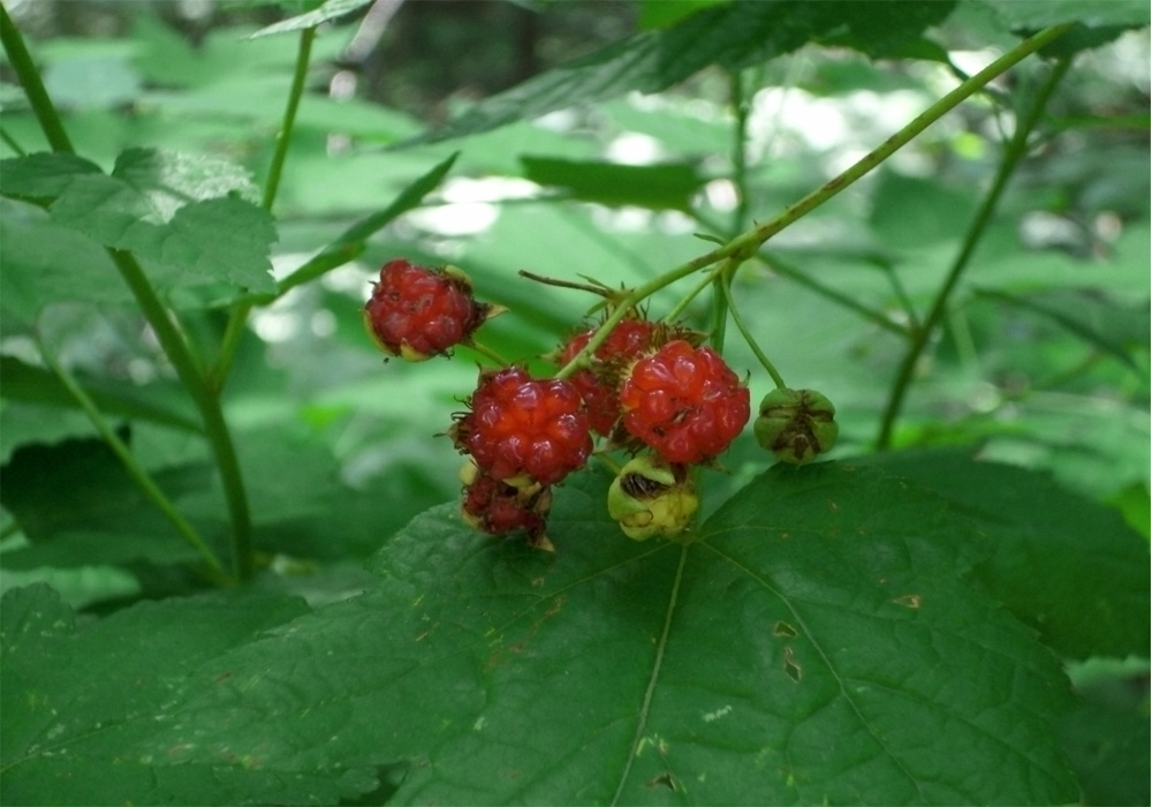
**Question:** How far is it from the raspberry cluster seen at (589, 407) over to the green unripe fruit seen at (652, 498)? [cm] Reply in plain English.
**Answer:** Between the raspberry cluster seen at (589, 407) and the green unripe fruit seen at (652, 498), the distance is 1.6 cm.

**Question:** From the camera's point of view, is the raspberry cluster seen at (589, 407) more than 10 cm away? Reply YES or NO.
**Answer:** YES.

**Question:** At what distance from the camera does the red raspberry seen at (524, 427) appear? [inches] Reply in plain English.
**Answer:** The z-distance from the camera to the red raspberry seen at (524, 427) is 7.0 in.

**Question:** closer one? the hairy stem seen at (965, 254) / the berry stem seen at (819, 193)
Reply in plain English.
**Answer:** In the depth comparison of the hairy stem seen at (965, 254) and the berry stem seen at (819, 193), the closer one is the berry stem.

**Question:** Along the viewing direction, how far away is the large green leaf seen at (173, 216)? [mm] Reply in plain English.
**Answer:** From where the picture was taken, the large green leaf seen at (173, 216) is about 198 mm away.

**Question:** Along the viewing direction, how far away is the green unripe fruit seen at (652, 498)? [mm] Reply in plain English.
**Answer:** The distance from the camera to the green unripe fruit seen at (652, 498) is 178 mm.

